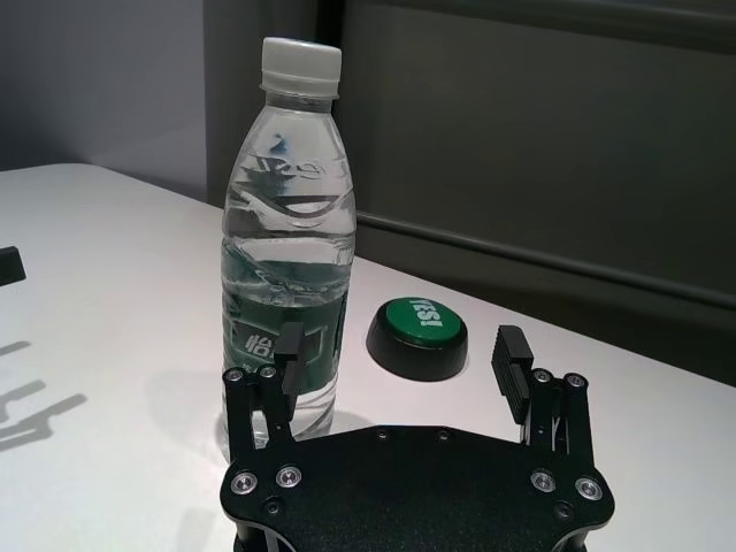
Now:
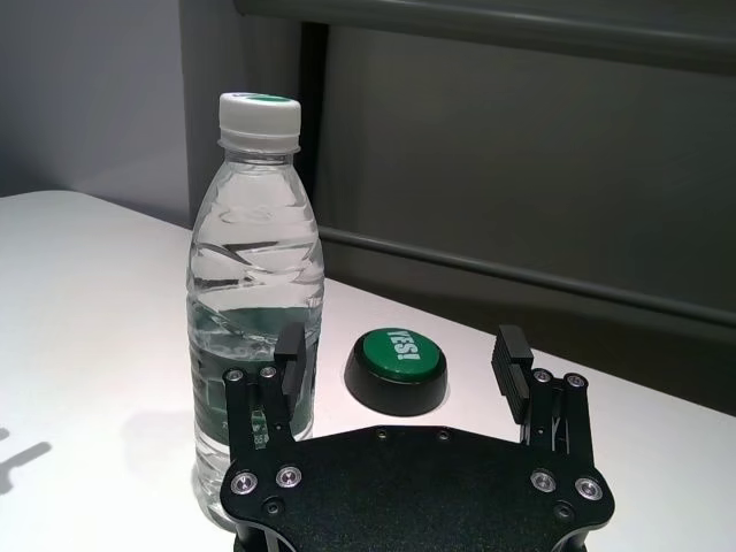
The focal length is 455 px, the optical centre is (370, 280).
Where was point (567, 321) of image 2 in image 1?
[581, 302]
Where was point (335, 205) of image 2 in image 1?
hidden
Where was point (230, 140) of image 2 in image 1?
[273, 83]
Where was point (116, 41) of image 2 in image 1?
[134, 12]
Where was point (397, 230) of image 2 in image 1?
[411, 209]
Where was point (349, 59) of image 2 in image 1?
[365, 33]
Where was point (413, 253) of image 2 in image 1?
[428, 231]
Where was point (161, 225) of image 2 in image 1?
[179, 199]
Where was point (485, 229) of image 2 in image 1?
[501, 208]
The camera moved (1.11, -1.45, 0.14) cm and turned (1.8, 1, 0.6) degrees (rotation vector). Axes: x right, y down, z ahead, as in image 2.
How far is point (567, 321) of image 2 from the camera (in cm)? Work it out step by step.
Same point in image 1: (581, 302)
Lens distortion: small
Corrected for the turn = (581, 302) rotated by (-1.8, -1, -0.6) degrees = (572, 314)
Disparity in y = 314 - 321 = -7 px, too small to triangulate
Estimated depth: about 87.0 cm
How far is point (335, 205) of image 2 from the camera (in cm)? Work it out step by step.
Same point in image 1: hidden, so can't triangulate
Estimated depth: about 95.3 cm
